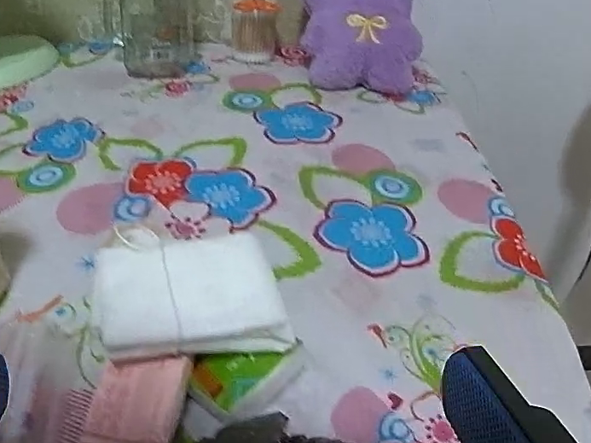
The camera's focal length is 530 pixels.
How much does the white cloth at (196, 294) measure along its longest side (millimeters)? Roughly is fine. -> It comes to about 86 mm.
